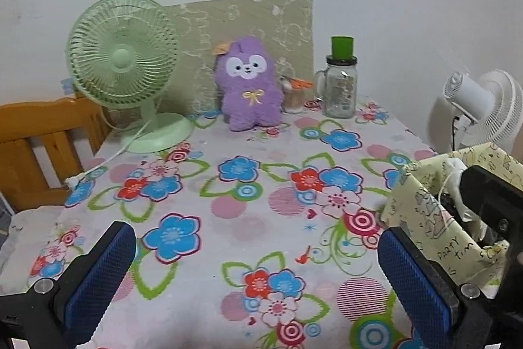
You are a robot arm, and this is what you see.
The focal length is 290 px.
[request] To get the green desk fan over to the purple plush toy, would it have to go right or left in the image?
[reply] right
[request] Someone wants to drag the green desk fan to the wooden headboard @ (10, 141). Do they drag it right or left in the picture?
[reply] left
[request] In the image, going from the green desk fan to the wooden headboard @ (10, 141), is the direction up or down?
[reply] down
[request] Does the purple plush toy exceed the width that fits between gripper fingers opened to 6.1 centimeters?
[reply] yes
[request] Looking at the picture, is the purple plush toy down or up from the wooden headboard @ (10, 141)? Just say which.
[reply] up
